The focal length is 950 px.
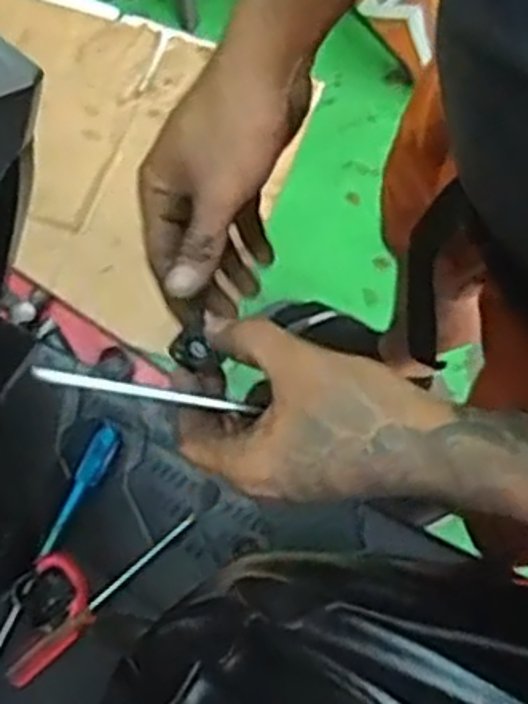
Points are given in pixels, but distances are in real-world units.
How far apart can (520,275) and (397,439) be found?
11.7cm

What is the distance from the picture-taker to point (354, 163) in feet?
4.79

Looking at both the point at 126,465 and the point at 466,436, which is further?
the point at 126,465

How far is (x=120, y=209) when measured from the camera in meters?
1.42

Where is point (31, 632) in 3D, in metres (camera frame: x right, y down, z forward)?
(-0.191, 0.229, 0.770)

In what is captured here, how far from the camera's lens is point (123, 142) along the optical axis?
4.704 ft

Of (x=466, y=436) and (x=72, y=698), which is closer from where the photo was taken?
(x=466, y=436)

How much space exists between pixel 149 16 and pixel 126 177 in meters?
0.30

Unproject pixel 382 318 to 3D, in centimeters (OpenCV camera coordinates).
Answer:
(16.9, -4.9, 138.6)

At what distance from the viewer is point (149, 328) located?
1377mm

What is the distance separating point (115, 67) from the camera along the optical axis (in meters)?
1.49

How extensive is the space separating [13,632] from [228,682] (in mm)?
440

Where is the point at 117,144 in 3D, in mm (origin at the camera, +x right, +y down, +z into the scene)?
(-226, -317, 1436)

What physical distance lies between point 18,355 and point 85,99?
0.73m

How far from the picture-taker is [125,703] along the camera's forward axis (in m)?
0.41

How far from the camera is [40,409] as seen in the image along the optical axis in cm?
86.2

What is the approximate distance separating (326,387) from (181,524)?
41.6 cm

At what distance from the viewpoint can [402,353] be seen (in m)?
1.22

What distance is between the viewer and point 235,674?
392 millimetres

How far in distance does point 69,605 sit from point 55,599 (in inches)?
0.69
